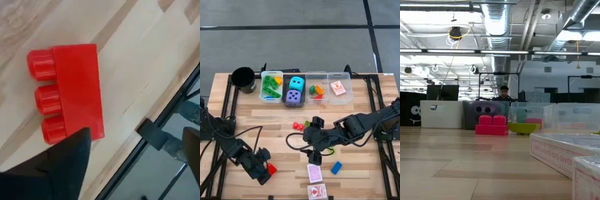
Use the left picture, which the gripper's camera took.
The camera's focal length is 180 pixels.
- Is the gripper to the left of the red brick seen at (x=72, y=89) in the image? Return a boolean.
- False
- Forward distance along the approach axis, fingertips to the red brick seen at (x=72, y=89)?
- About 58 mm.
